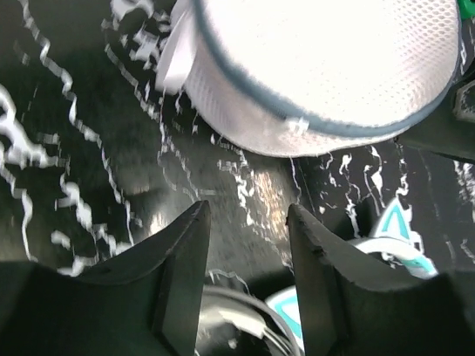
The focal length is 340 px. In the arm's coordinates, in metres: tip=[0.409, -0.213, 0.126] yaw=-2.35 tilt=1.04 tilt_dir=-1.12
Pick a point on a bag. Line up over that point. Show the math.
Bag: pixel (304, 56)
Spot straight below the gripper: (174, 205)
Offset right in the picture ≈ 0.020 m
Offset up in the picture ≈ 0.071 m
Picture right, in the arm's axes = (cos(yaw), sin(yaw)) = (cos(-2.35), sin(-2.35)) = (-0.703, -0.711)
Picture up, in the arm's axes = (-sin(yaw), cos(yaw)) = (0.711, -0.703)
Move = offset right * picture right + offset up * picture up = 0.020 * (-0.703, -0.711) + 0.071 * (0.711, -0.703) = (0.036, -0.064) m
New position = tip + move = (0.409, -0.213) + (0.036, -0.064) = (0.445, -0.277) m
Distance to move = sqrt(0.036^2 + (-0.064)^2) = 0.073 m
Lined up already (within 0.02 m)? 0.073 >= 0.02, so no
